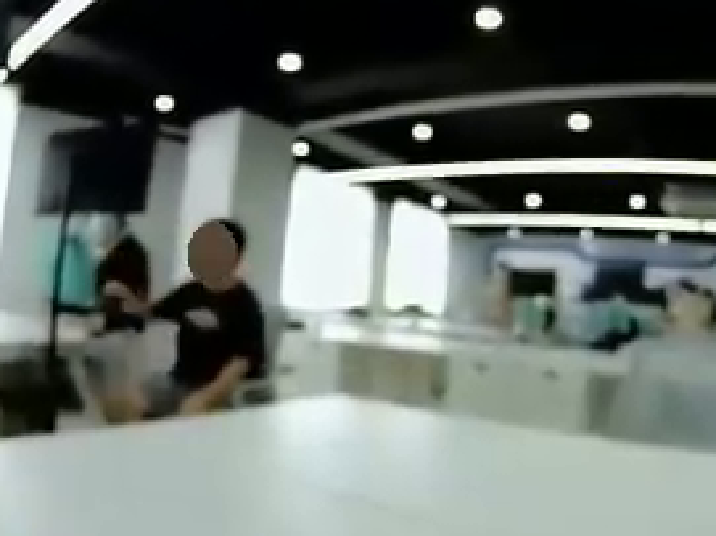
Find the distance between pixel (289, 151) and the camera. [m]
4.759 m
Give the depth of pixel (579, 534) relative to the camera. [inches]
22.4 in
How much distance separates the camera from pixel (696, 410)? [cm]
146.4 cm
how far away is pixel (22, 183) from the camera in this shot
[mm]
3806 mm
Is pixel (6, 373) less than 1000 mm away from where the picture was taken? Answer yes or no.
no
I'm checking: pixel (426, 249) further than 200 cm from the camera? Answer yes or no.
yes
